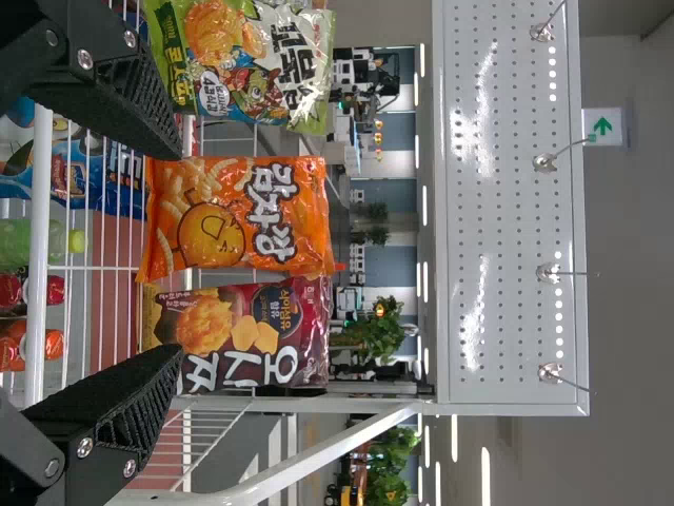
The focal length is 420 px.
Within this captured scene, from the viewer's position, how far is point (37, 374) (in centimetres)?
31.1

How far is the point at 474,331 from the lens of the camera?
0.532 meters

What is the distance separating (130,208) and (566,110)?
611mm

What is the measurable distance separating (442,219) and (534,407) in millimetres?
266

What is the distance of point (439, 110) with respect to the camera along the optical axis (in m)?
0.548

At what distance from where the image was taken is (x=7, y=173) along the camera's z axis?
0.512 meters

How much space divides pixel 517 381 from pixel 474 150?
30.4cm

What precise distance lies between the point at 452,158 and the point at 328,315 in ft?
0.877

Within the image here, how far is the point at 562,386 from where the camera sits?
52.7cm

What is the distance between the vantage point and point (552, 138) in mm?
539

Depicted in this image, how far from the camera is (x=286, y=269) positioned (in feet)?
1.766

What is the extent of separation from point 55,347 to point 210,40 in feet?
1.364

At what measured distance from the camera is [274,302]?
0.513m

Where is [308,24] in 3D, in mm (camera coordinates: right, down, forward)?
(-43, -291, 531)

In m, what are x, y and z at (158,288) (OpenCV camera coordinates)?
(-0.209, 0.043, 0.472)

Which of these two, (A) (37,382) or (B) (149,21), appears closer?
(A) (37,382)

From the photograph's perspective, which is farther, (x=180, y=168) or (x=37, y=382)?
(x=180, y=168)

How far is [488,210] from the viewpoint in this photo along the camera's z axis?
0.540m

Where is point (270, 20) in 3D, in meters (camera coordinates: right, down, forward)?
(-0.088, -0.284, 0.508)

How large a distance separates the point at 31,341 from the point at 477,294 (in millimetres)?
467
